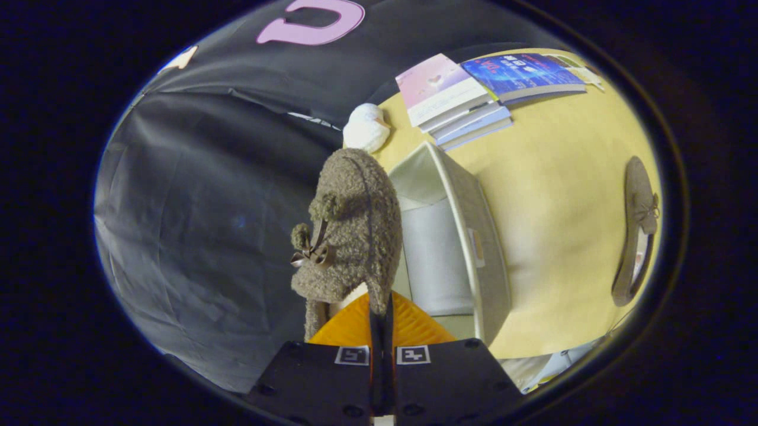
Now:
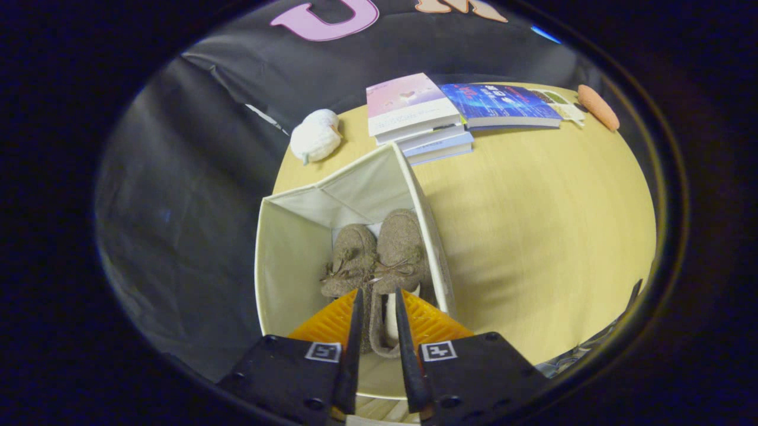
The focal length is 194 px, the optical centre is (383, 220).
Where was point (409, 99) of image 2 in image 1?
[438, 84]
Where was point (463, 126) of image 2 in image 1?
[497, 102]
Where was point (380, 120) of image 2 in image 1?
[418, 110]
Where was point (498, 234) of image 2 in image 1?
[546, 205]
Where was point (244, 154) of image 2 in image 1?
[304, 156]
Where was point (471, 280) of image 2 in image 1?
[519, 253]
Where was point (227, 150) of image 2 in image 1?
[287, 157]
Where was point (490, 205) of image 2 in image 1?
[536, 176]
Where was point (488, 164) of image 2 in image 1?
[529, 136]
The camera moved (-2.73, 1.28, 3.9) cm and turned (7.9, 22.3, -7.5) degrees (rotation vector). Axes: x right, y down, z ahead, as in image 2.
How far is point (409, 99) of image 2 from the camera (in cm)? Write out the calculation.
In image 1: (438, 84)
Lens distortion: too large to triangulate
Estimated depth ≈ 30.7 cm
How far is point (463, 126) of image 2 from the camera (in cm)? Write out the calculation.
In image 1: (497, 102)
Lens distortion: too large to triangulate
Estimated depth ≈ 28.1 cm
